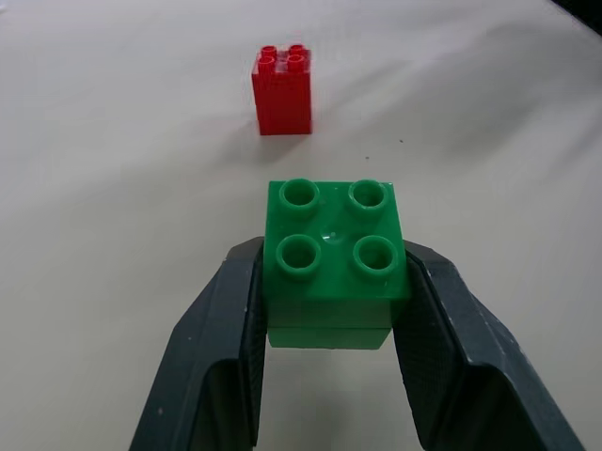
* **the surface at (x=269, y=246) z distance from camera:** 8.4 centimetres.
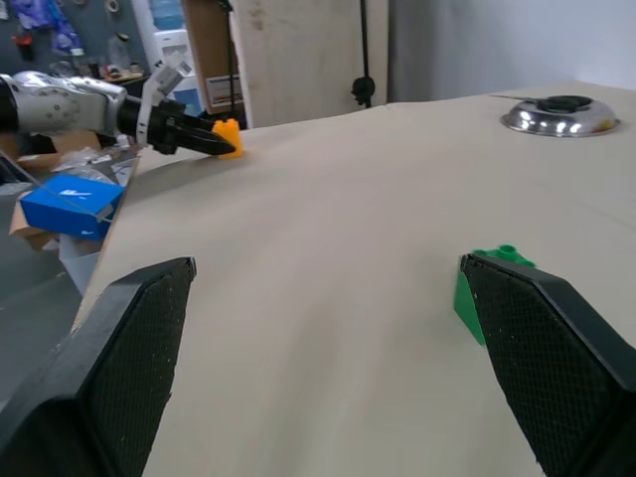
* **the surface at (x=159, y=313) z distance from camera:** 7.8 centimetres.
